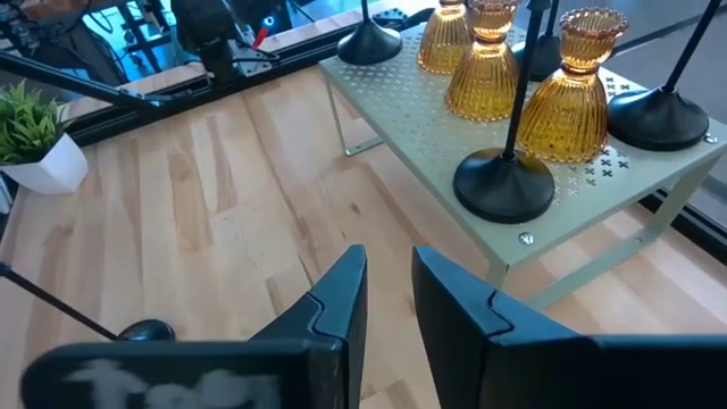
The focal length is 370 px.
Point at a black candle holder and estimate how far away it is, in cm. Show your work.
Pixel: (369, 46)
Edges: (354, 30), (397, 53)
Span in the image = √((397 − 354)² + (53 − 30)²) = 49 px
True span ≈ 5.5 cm
Depth = focal length × true span / span in the image = 370 × 5.5 / 49 = 41.5 cm
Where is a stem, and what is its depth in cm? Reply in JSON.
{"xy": [677, 74], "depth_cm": 25.4}
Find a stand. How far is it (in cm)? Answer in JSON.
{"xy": [657, 120], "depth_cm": 26.5}
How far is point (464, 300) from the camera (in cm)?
7.2
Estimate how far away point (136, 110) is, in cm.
62.7
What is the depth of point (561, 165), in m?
0.27
